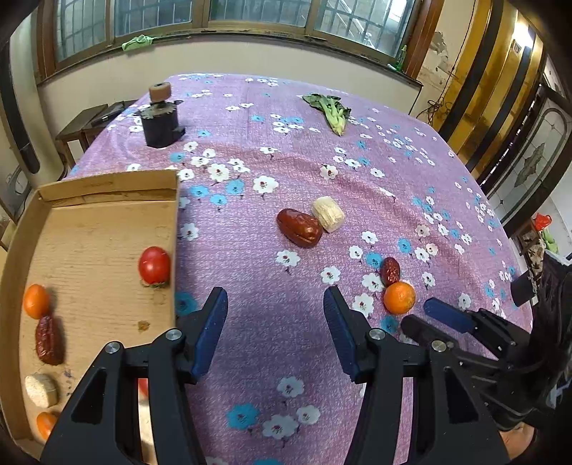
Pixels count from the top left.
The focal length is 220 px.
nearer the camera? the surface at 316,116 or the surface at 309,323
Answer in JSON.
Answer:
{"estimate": "surface at 309,323"}
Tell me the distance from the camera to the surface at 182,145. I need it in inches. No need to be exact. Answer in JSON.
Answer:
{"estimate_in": 11}
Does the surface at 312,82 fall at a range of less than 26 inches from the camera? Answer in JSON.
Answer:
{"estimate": false}
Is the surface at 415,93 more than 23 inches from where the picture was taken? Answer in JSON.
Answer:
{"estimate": true}
